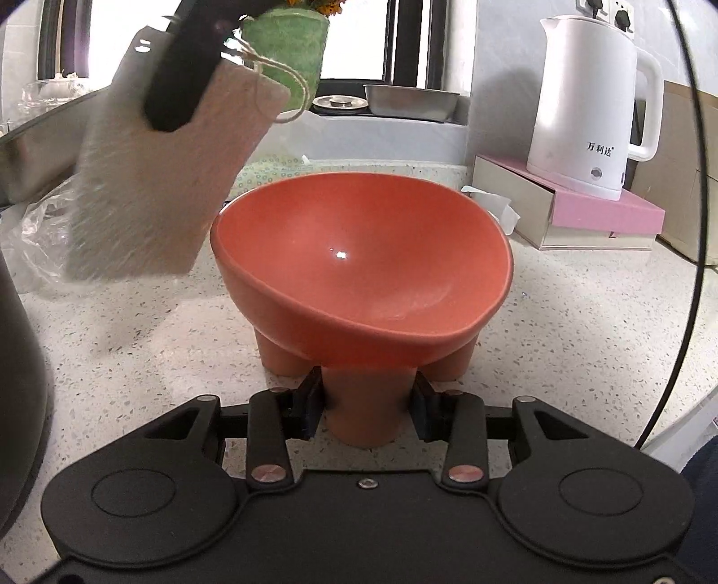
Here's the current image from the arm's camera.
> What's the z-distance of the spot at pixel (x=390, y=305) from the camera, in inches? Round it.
7 in
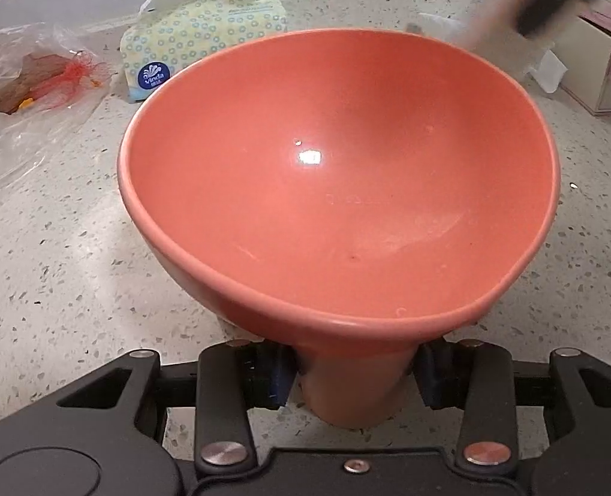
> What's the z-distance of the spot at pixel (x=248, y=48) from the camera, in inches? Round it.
6 in
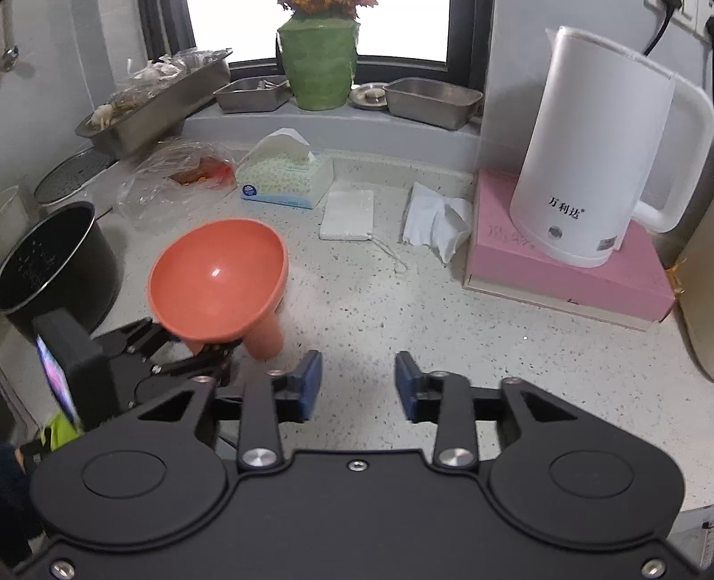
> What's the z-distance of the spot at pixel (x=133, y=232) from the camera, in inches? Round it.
18 in
